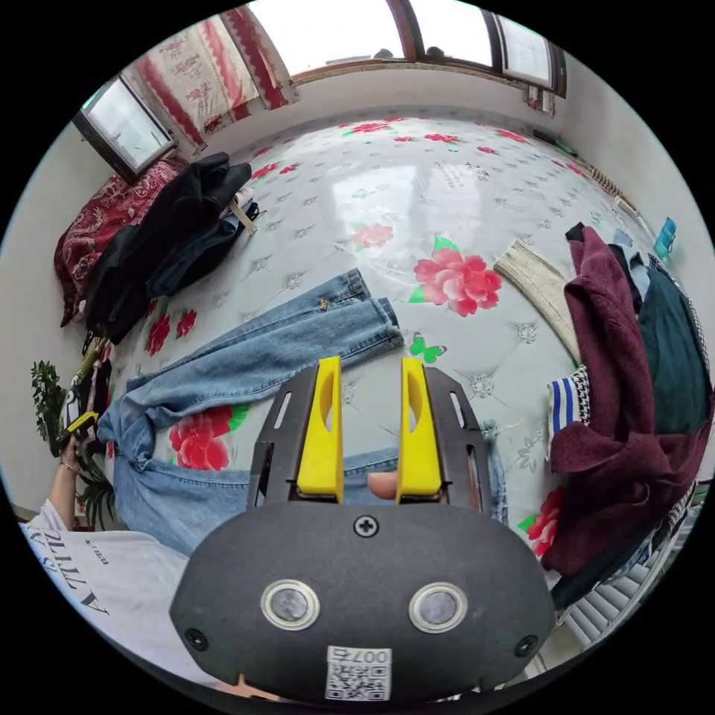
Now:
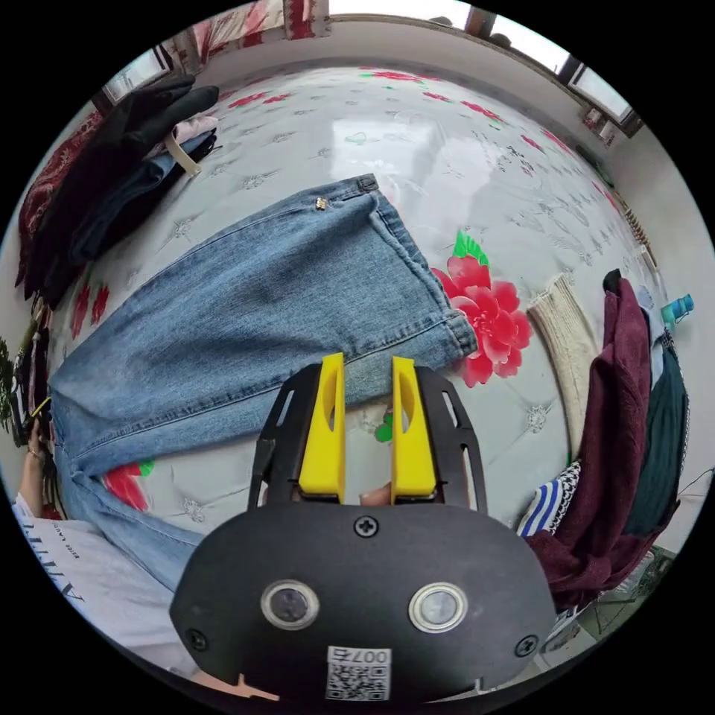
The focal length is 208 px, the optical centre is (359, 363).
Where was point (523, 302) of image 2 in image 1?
[489, 263]
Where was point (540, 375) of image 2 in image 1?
[517, 305]
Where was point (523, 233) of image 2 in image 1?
[483, 223]
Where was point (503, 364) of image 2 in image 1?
[484, 301]
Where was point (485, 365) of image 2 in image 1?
[470, 303]
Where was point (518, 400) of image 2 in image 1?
[505, 322]
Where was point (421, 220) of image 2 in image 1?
[411, 235]
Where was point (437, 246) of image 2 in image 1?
[423, 247]
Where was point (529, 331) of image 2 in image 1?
[498, 279]
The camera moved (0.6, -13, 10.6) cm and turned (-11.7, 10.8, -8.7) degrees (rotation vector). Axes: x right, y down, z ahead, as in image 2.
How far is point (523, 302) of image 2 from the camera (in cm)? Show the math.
In image 1: (489, 263)
Lens distortion: too large to triangulate
Depth ≈ 19.5 cm
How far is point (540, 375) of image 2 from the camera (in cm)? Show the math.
In image 1: (517, 305)
Lens distortion: too large to triangulate
Depth ≈ 18.8 cm
